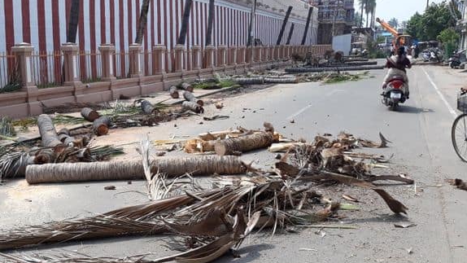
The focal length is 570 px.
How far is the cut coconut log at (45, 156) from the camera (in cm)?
855.5
